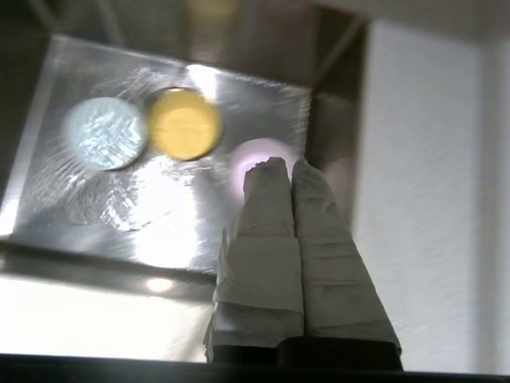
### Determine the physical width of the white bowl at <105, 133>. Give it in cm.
13.7 cm.

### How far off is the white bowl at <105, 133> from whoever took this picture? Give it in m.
0.570 m.

